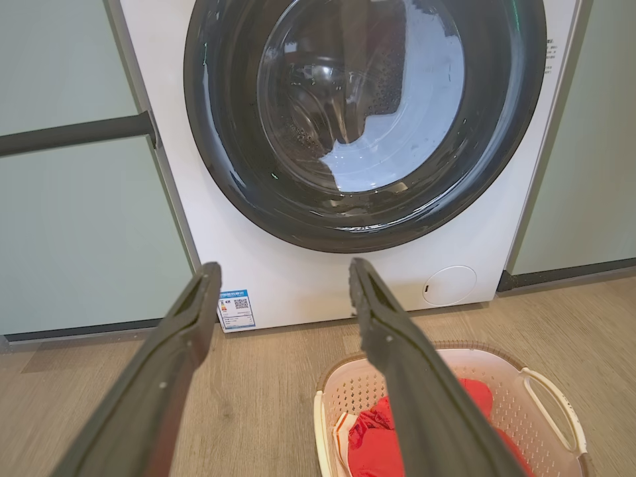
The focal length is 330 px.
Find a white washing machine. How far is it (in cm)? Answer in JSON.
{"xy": [352, 111], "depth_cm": 50.2}
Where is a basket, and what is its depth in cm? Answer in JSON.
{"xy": [352, 388], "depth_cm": 49.5}
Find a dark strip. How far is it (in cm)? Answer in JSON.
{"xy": [128, 126], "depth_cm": 47.3}
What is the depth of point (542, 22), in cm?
40.3
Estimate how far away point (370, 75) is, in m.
0.47
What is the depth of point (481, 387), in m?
0.48
